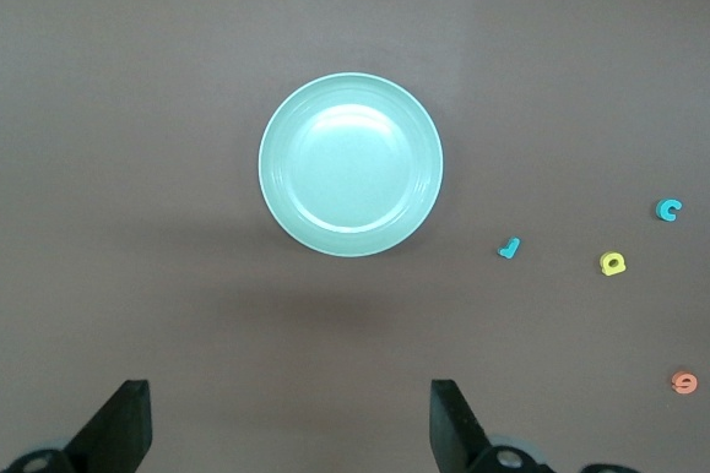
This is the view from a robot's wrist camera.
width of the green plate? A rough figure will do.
Roughly 197 mm

